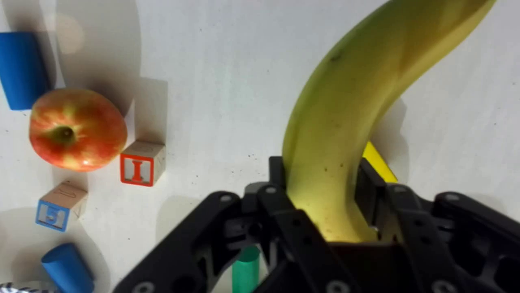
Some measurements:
Would the banana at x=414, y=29 need a longer hook than the blue cylinder at x=24, y=77 to pull it in to the camera?

no

If some code reports x(the red-yellow apple) > x(the banana) for this photo, which way across the image, right or left, does its x-axis run?

left

Cutting the photo along a vertical line between the blue cylinder at x=24, y=77 and the banana, which half, right or left, would the blue cylinder at x=24, y=77 end up in?

left

If the banana and the blue cylinder at x=24, y=77 were lined up directly in front of the lens without changing how far each is from it, which would stay fully visible, the banana or the blue cylinder at x=24, y=77?

the banana

Would the red-yellow apple have to move rightward in the picture to reach its centre?

yes

Turn this photo 90° to the right: does the blue cylinder at x=24, y=77 end up above or below the small block at x=143, y=157?

above

